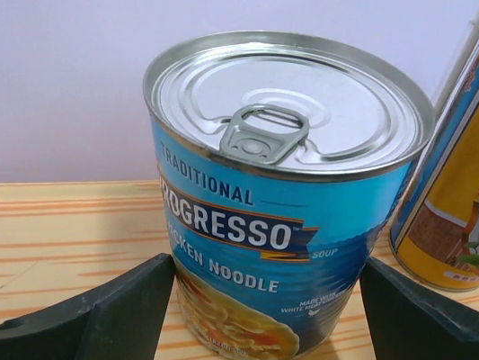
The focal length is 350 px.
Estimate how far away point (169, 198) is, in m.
0.10
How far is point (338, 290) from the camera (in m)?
0.12
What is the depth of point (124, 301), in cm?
10.6
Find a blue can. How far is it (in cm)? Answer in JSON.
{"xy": [290, 137], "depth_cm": 8.5}
